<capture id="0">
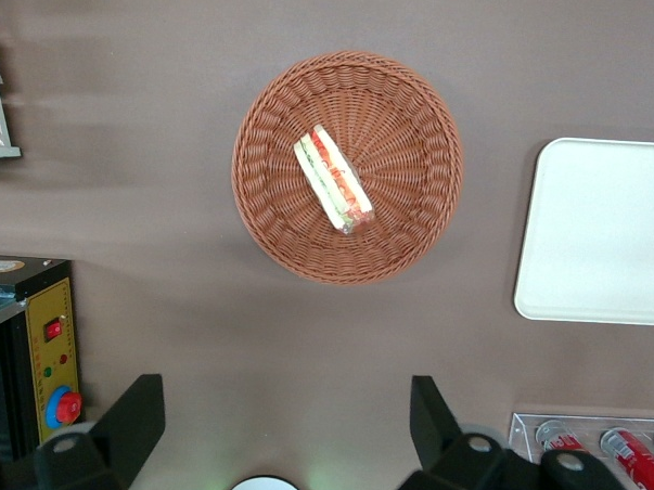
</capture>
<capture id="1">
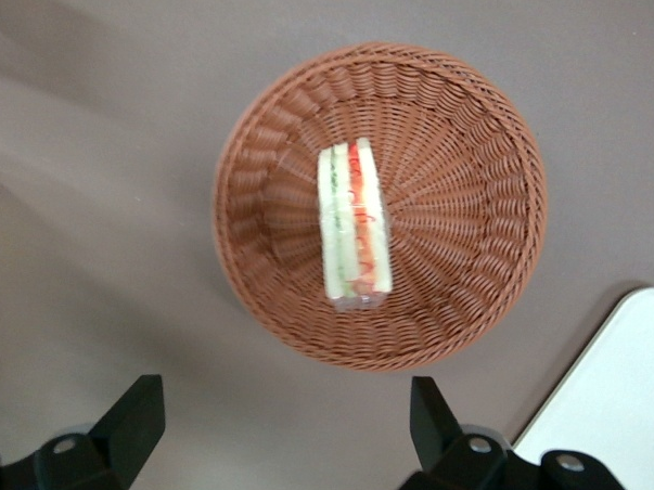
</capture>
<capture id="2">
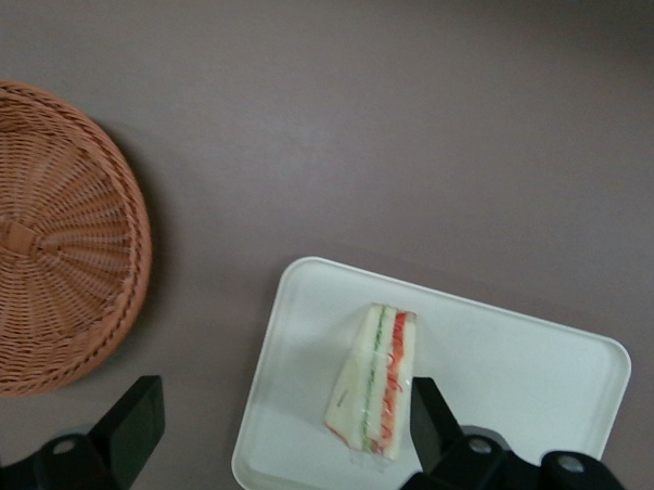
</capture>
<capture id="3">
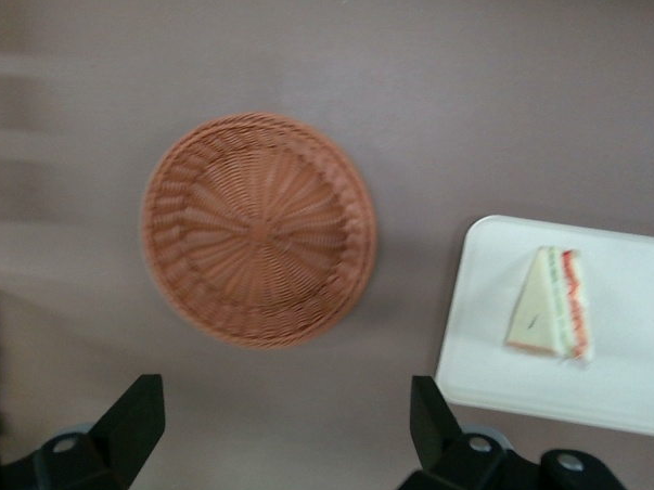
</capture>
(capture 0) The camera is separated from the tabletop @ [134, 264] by 61.9 centimetres.
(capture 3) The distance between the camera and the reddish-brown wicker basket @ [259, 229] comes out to 55.3 centimetres.
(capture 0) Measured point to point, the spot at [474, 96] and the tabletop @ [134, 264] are 53.7 centimetres apart.
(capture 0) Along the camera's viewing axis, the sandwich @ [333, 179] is 49.6 centimetres out.
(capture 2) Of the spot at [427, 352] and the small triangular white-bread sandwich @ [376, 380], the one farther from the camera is the spot at [427, 352].
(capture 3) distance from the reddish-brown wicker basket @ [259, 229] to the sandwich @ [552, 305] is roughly 37.0 centimetres
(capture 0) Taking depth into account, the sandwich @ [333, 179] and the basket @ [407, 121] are 14.7 centimetres apart.
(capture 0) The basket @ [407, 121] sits 56.2 centimetres from the camera.
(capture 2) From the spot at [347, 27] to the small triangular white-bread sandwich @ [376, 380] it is 34.4 centimetres.
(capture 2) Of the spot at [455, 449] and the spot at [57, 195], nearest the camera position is the spot at [455, 449].
